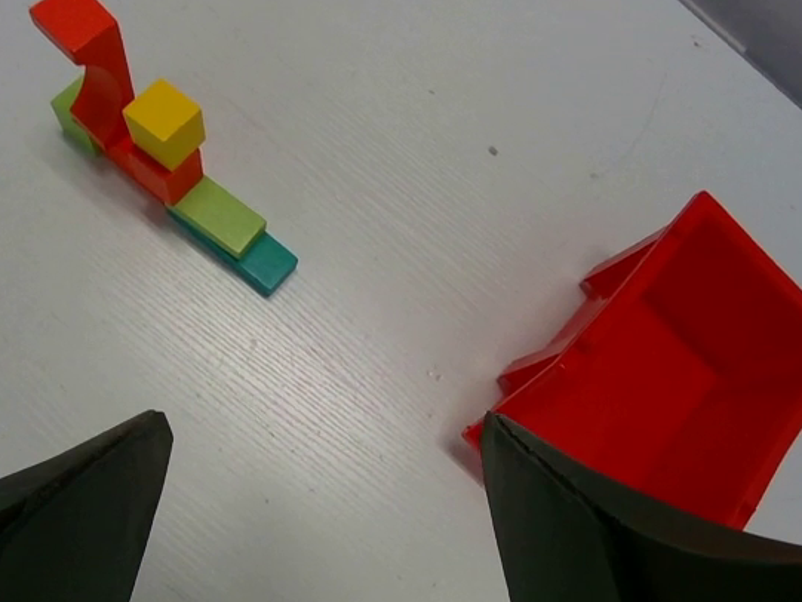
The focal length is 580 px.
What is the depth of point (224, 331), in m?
0.32
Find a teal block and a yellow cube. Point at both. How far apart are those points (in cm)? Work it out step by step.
Teal block: pixel (267, 264), depth ≈ 31.9 cm
Yellow cube: pixel (165, 120), depth ≈ 25.9 cm
Difference in the image plane ≈ 6.6 cm
Depth difference = 31.9 − 25.9 = 6.0 cm
Distance = √(difference in the image plane² + depth difference²) = √(6.6² + 6.0²) = 8.9 cm
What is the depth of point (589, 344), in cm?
27.6
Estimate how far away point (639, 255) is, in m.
0.32
